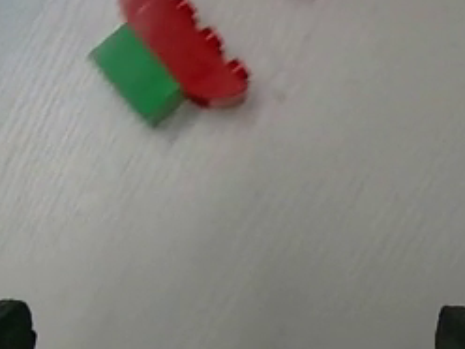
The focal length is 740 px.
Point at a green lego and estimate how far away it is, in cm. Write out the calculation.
Position in the image: (122, 55)
Edge pixels: (107, 38), (169, 113)
Size in the image = sqrt((169 - 107)^2 + (113 - 38)^2) = 97 px
True size ≈ 3.6 cm
Depth = focal length * true size / size in the image = 740 * 3.6 / 97 = 27.5 cm
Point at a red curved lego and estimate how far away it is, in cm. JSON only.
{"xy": [160, 15], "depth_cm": 27.3}
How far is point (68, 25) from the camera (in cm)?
30.3
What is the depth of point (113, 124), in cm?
30.5
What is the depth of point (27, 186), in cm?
30.6
